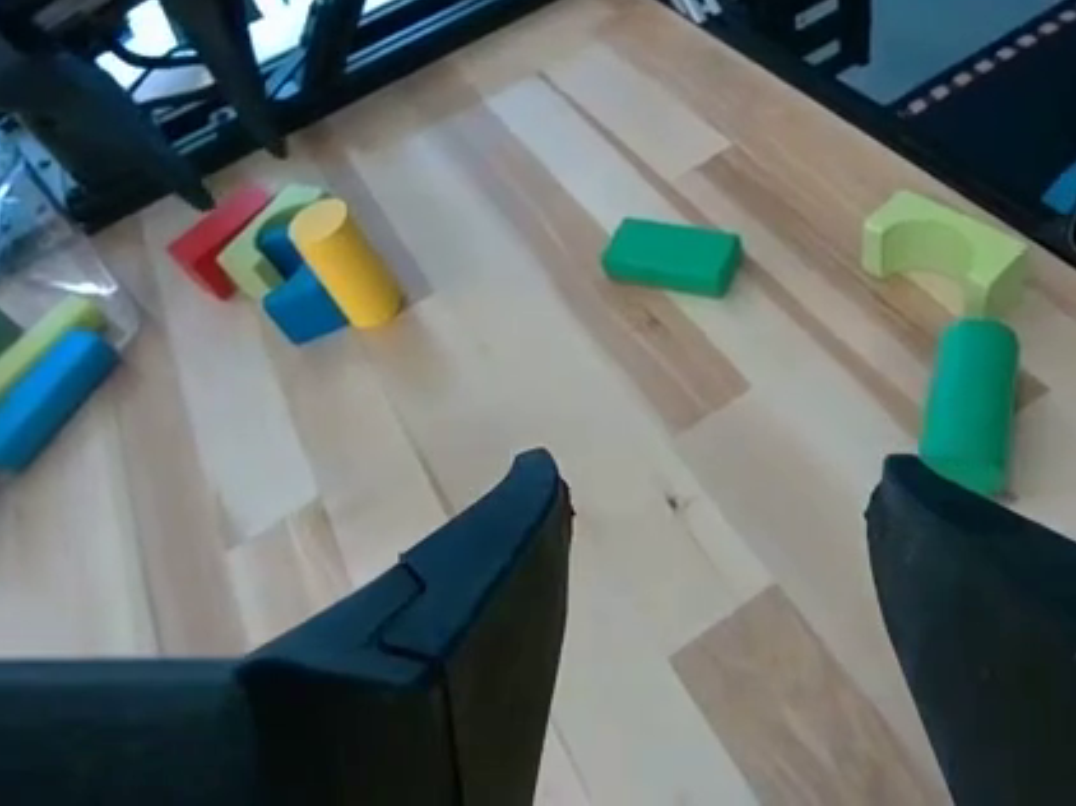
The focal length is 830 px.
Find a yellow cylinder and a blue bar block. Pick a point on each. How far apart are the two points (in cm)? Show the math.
Yellow cylinder: at (330, 241), depth ≈ 37.4 cm
Blue bar block: at (75, 368), depth ≈ 41.4 cm
Gap in the image plane ≈ 15.7 cm
Depth gap = 41.4 − 37.4 = 4.0 cm
Distance = √(gap in the image plane² + depth gap²) = √(15.7² + 4.0²) = 16.2 cm
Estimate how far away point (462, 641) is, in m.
0.061
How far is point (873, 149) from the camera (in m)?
0.419
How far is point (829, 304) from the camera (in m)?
0.361
